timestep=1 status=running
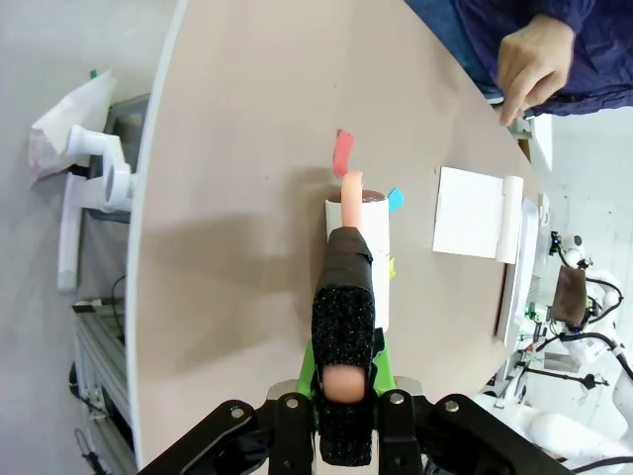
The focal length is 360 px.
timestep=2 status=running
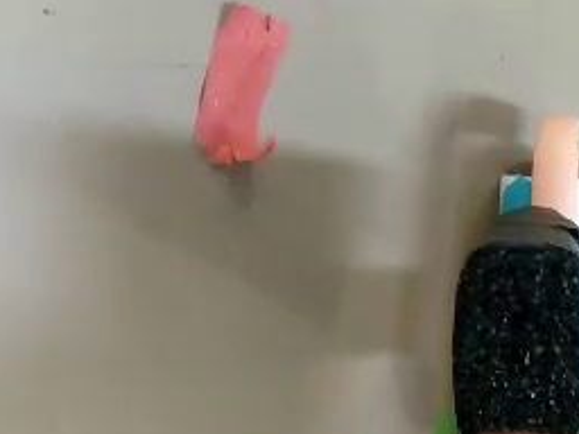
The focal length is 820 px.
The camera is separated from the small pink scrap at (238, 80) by 194 mm.
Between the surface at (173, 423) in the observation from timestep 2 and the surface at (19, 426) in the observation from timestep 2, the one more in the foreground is the surface at (19, 426) in the observation from timestep 2.
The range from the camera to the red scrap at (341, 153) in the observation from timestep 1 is 272 mm.
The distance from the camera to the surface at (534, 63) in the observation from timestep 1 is 309 mm.
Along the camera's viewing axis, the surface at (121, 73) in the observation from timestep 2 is 175 mm out.
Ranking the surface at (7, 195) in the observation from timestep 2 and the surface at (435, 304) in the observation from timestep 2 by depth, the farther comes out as the surface at (435, 304) in the observation from timestep 2.
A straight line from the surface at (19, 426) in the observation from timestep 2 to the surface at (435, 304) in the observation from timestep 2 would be 136 mm long.
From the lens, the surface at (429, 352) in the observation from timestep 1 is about 455 mm away.
